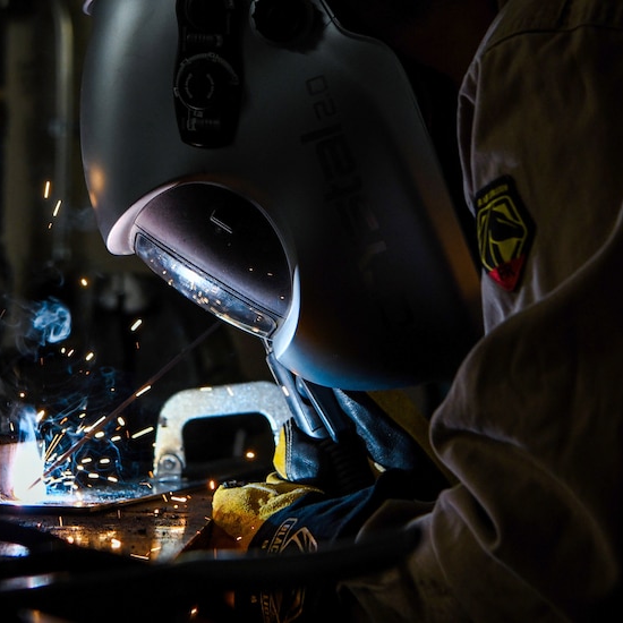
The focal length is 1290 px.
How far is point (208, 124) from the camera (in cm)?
75.8
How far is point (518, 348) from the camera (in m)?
0.625
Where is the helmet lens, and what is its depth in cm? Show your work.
Pixel: (204, 289)
Edges: (134, 245), (272, 333)
Size in the image = √((272 − 134)² + (333 − 245)²) = 164 px
Physical size ≈ 10.5 cm
Depth = focal length × physical size / size in the image = 1290 × 10.5 / 164 = 82.6 cm
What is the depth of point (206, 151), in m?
0.761
